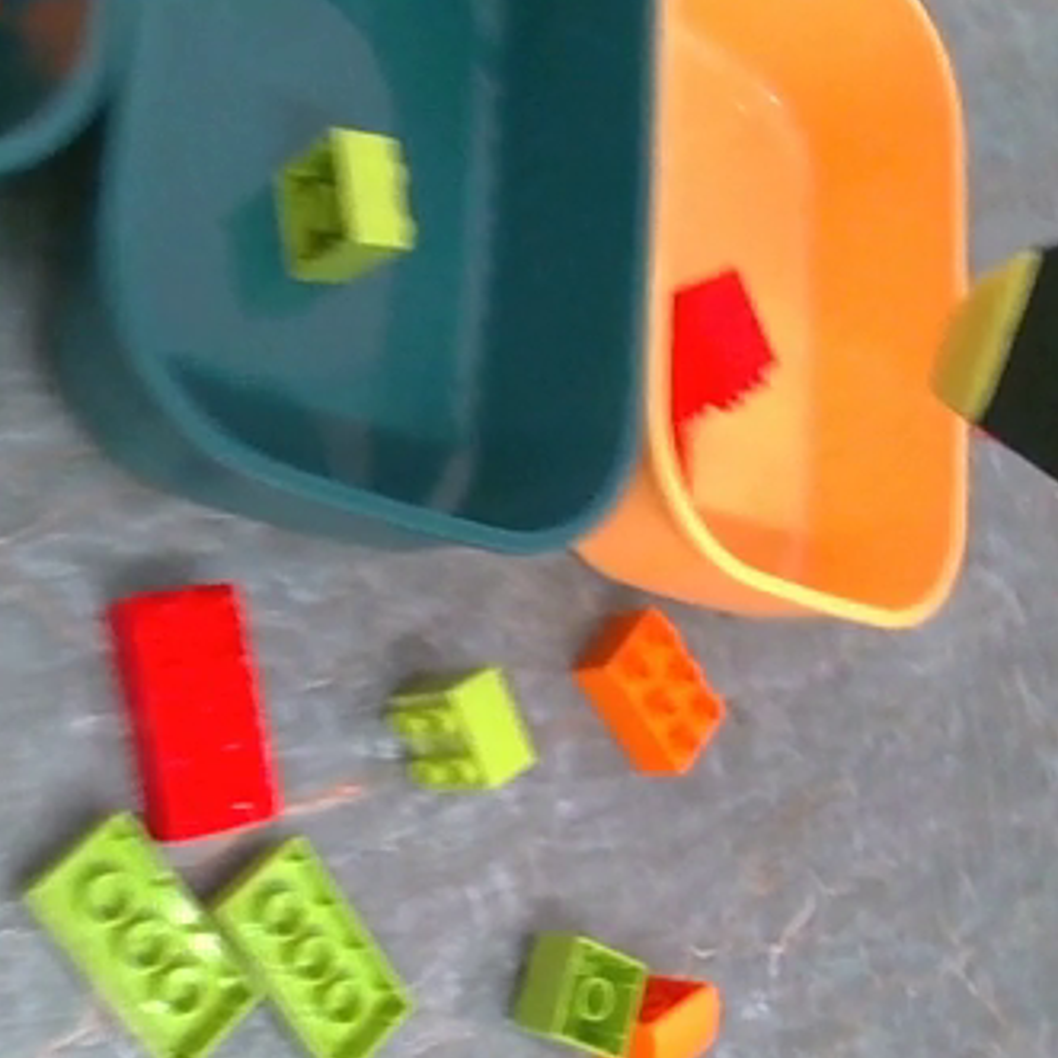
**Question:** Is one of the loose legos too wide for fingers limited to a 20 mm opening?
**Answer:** yep

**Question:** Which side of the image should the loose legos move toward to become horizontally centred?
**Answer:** right

